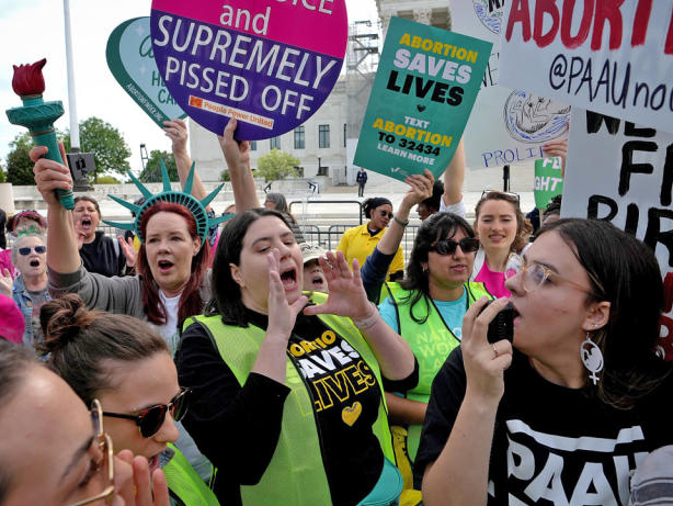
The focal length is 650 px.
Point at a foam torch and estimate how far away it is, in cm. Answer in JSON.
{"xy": [38, 116], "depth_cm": 142.3}
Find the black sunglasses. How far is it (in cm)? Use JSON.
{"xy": [157, 414], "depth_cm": 114.7}
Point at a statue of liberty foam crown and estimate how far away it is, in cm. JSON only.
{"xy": [172, 198], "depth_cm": 199.0}
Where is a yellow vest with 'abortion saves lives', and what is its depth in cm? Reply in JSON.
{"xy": [296, 453], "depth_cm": 131.6}
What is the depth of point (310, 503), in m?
1.312
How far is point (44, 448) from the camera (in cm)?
72.6
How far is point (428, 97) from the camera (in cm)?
204.9
